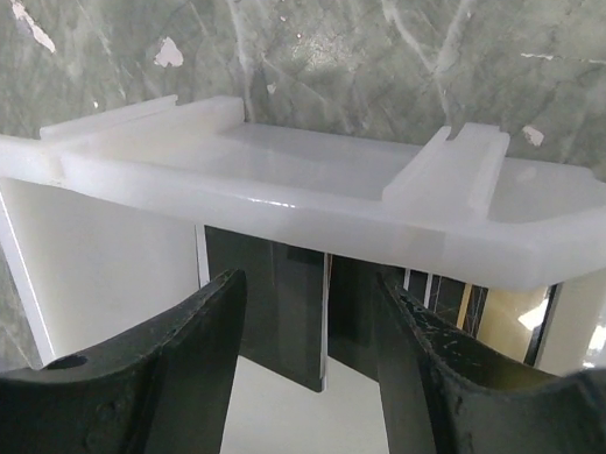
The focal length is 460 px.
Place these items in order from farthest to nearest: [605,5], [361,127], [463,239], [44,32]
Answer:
[44,32], [361,127], [605,5], [463,239]

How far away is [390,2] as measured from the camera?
0.445 feet

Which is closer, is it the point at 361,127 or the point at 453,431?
the point at 453,431

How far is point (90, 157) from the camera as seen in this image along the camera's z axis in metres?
0.106

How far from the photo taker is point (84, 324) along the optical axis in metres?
0.159

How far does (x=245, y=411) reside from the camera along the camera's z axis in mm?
179

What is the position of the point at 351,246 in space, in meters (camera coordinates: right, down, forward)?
(0.009, 0.003, 0.082)

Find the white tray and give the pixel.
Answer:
(304, 184)

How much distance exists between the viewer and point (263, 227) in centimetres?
8.9

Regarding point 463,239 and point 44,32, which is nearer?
point 463,239

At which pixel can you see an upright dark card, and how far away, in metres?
(281, 306), 0.167 metres

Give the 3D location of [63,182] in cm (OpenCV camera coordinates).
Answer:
(-5.8, -1.1, 11.2)

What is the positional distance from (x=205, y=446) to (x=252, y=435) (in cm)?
7.3

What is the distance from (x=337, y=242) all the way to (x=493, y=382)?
0.113ft

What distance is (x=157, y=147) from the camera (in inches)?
5.33

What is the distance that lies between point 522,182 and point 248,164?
7.4 cm

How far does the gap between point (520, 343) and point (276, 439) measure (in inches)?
3.68

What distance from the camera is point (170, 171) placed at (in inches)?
3.83

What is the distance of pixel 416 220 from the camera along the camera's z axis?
0.075 metres
